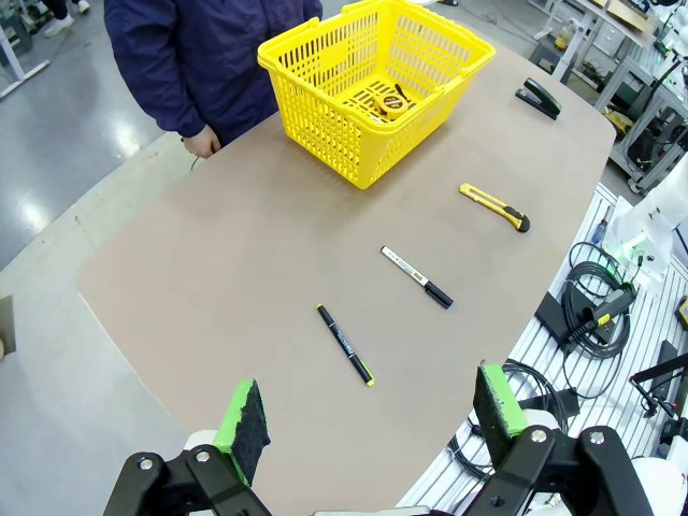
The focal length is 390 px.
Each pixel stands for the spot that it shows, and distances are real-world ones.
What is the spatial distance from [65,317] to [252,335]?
52.15 inches

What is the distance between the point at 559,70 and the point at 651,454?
2.157 m

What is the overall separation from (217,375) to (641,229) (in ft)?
3.214

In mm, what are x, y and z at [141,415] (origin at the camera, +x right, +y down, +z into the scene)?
(-735, 563, 1212)

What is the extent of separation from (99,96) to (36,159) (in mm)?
577

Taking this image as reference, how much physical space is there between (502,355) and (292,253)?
35.7cm

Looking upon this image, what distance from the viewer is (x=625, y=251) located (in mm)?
808

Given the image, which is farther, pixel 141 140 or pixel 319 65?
pixel 141 140

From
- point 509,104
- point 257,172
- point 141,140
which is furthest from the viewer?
point 141,140

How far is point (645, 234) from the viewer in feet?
2.471

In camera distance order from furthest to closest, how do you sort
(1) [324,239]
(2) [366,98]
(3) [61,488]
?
1. (3) [61,488]
2. (2) [366,98]
3. (1) [324,239]

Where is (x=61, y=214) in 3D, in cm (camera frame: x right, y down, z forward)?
(-138.3, -23.1, 155.6)

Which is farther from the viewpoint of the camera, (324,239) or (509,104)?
(509,104)

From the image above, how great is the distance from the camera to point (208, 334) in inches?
20.47

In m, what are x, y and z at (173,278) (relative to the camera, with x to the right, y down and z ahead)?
(-0.255, 0.027, 0.551)

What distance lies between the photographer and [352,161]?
0.582 meters

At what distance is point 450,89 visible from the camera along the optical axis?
530mm

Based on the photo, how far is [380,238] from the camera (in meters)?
0.614

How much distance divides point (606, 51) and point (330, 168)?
3704 mm

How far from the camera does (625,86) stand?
2172 millimetres

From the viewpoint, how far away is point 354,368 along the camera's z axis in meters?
0.520

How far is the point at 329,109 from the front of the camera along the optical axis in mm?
506

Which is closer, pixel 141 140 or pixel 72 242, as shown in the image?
pixel 72 242
